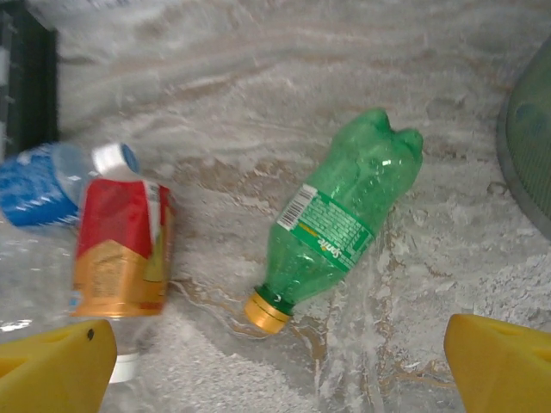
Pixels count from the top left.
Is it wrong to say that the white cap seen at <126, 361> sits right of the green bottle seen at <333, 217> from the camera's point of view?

yes

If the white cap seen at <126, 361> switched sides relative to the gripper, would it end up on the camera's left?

no

